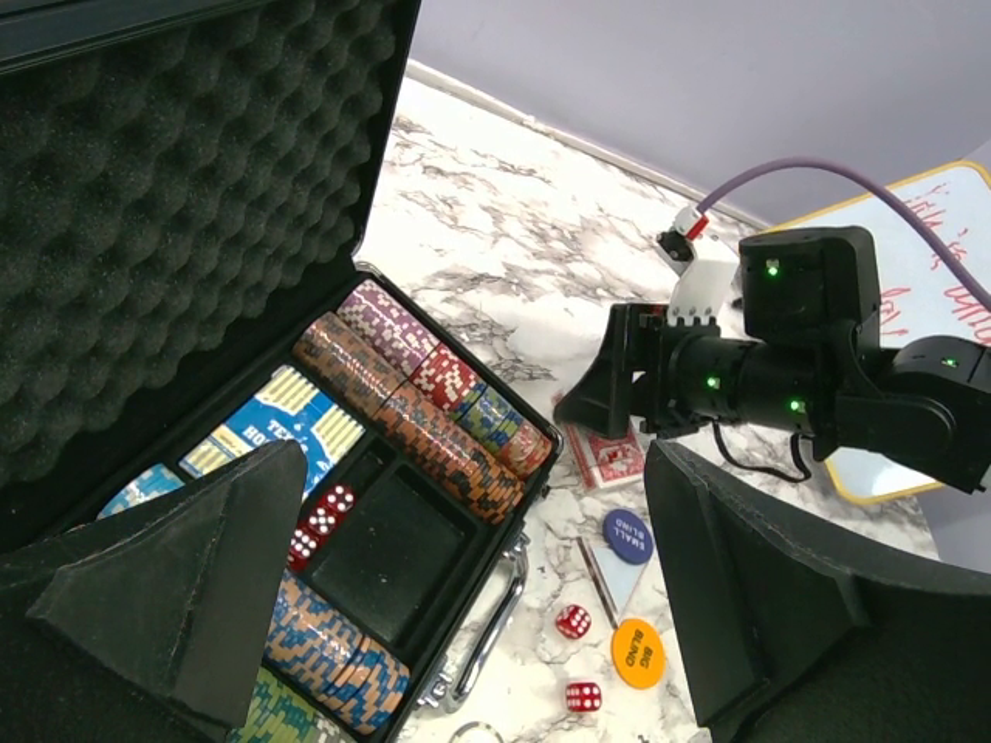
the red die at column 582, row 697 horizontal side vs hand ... Right
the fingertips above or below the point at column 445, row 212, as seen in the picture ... Below
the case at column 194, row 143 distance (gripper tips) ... 19 cm
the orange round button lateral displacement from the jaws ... 11 cm right
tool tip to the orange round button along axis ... 5 cm
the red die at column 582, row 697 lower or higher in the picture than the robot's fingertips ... Lower
